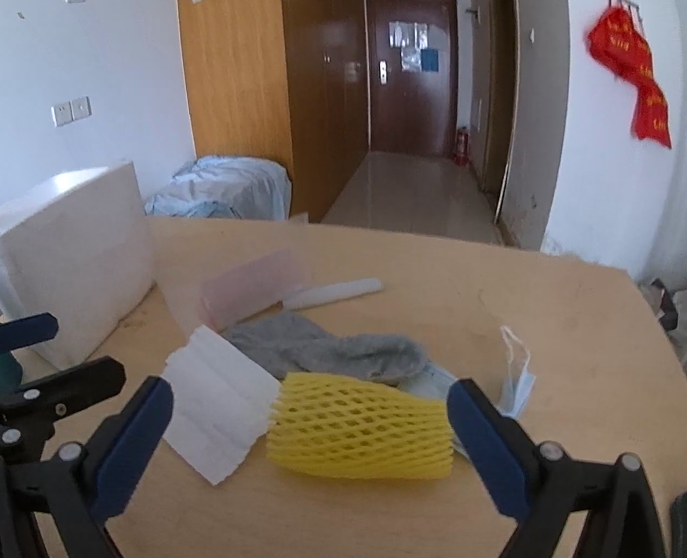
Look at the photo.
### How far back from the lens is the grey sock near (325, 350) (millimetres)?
Approximately 261 millimetres

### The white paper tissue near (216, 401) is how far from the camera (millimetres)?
Approximately 230 millimetres

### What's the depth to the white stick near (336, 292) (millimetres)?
Approximately 349 millimetres

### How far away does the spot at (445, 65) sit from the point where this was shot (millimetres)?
Approximately 3085 millimetres

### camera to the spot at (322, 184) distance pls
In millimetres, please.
Approximately 2149 millimetres

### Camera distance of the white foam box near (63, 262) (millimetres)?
Approximately 225 millimetres

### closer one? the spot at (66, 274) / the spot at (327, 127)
The spot at (66, 274)

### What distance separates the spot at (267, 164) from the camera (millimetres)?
Approximately 1549 millimetres

